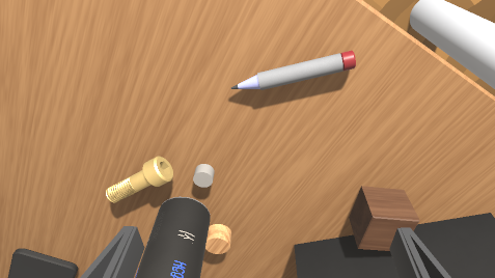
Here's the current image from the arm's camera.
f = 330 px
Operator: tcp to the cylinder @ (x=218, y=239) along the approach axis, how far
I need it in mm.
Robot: 144 millimetres.
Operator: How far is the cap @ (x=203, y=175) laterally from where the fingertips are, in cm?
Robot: Left by 6.0 centimetres.
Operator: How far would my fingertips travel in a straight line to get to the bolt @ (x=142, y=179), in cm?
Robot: 20.5 centimetres.
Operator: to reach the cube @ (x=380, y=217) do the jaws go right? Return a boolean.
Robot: True
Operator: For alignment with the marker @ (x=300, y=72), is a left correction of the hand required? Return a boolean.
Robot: False
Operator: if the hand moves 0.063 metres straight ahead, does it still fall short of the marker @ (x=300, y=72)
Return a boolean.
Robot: True
